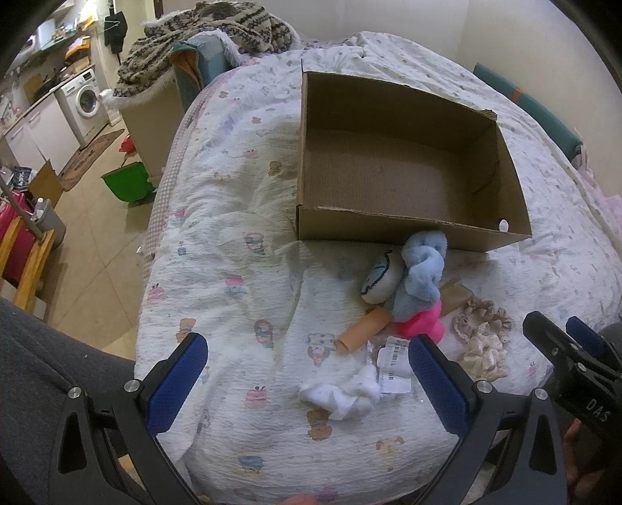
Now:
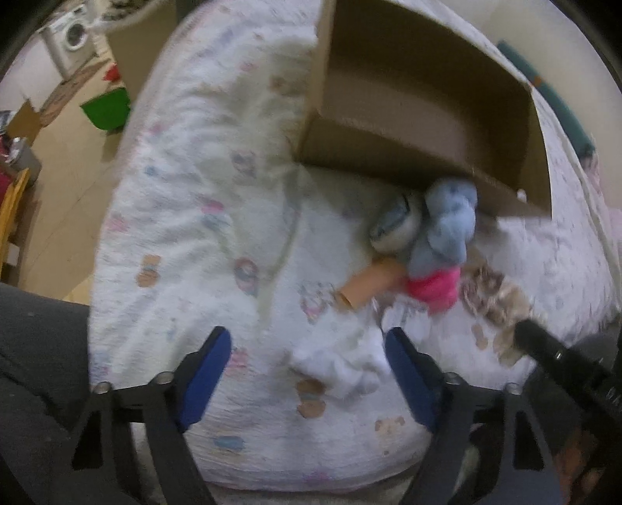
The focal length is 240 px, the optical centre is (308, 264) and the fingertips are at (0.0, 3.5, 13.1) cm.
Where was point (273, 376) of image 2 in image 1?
[287, 407]
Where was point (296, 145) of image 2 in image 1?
[295, 225]
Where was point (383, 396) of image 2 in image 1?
[381, 418]
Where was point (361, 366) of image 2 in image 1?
[355, 393]
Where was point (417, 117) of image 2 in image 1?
[397, 177]
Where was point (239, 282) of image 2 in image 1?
[259, 338]
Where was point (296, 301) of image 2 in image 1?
[304, 349]
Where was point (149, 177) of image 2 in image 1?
[180, 256]
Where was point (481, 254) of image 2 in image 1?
[467, 288]
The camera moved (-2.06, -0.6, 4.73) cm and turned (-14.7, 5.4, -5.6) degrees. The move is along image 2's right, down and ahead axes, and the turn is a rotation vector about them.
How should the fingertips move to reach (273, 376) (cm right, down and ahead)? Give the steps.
In image 1: (287, 407)
Lens distortion: too large to triangulate
Depth: about 14.2 cm
Right of the camera: about -2.2 cm
Down from the camera: about 7.3 cm
From the fingertips = (right, down, depth) - fingertips = (-2.2, 7.3, 14.2) - (0.0, 3.5, 13.1) = (-2.2, 3.8, 1.1) cm
Is that point where the fingertips would close? no
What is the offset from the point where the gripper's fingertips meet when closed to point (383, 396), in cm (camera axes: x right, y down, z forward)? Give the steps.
In image 1: (381, 418)
Lens distortion: too large to triangulate
Depth: about 14.9 cm
Right of the camera: about 5.5 cm
Down from the camera: about 9.6 cm
From the fingertips = (right, down, depth) - fingertips = (5.5, 9.6, 14.9) - (0.0, 3.5, 13.1) = (5.5, 6.1, 1.8) cm
Is that point where the fingertips would close? no
